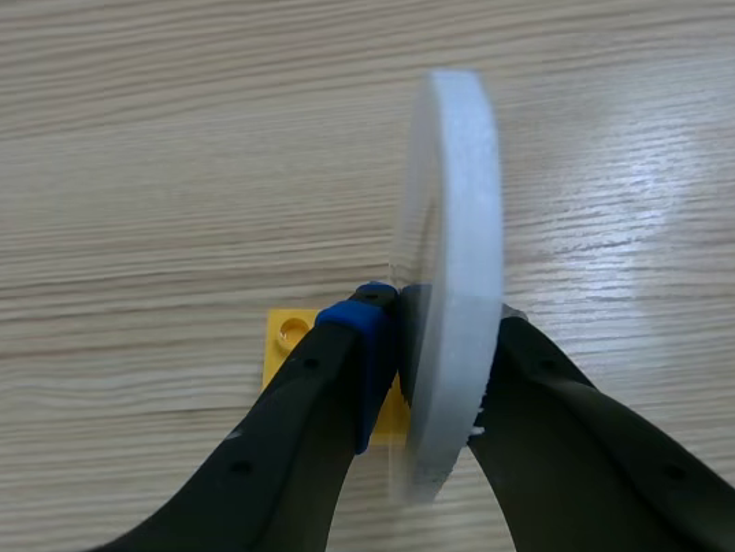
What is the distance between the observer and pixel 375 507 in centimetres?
14.7

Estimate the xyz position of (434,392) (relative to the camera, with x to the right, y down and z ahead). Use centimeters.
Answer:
(1.3, 2.2, 10.1)

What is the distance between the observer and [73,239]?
0.193 meters

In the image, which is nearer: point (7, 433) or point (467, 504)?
point (467, 504)

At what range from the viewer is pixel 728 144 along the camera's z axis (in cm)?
16.9

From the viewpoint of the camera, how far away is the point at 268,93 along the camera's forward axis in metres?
0.202

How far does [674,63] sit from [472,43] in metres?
0.069

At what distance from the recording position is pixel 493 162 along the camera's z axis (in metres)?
0.096

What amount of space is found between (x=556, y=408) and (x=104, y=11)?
0.242 metres

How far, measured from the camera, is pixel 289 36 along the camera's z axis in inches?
8.30

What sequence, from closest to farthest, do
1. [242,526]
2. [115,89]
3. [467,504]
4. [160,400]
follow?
[242,526] → [467,504] → [160,400] → [115,89]

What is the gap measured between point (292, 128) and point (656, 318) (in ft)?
0.444

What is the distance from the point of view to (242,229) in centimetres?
18.4

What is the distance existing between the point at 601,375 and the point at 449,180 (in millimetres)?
88

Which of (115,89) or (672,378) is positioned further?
(115,89)

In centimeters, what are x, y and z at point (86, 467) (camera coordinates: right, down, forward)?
(-8.6, 5.9, 16.3)

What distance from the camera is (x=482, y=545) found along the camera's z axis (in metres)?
0.140

